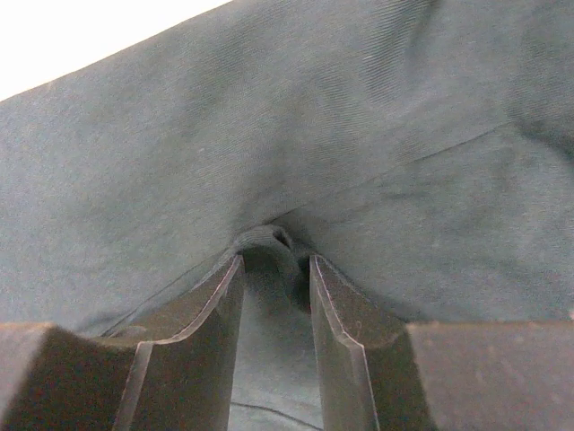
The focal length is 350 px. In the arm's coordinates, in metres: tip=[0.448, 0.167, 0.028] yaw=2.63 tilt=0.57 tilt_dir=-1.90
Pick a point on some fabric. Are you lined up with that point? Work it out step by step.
Fabric: pixel (389, 138)
Going straight down, the gripper lands at: (275, 263)
Gap right in the image ≈ 0.044 m
Gap up in the image ≈ 0.052 m
Image right, in the arm's axes = (cos(yaw), sin(yaw)) = (cos(2.63), sin(2.63)) = (-0.872, 0.490)
Image up, in the arm's axes = (-sin(yaw), cos(yaw)) = (-0.490, -0.872)
Move = gap right · image right + gap up · image up = 0.044 · (-0.872, 0.490) + 0.052 · (-0.490, -0.872) = (-0.064, -0.024) m
Goal = tip + move = (0.448, 0.167) + (-0.064, -0.024) = (0.384, 0.143) m
Distance to move = √((-0.064)² + (-0.024)²) = 0.068 m
Lined up (within 0.02 m)? 0.068 ≥ 0.02, so no
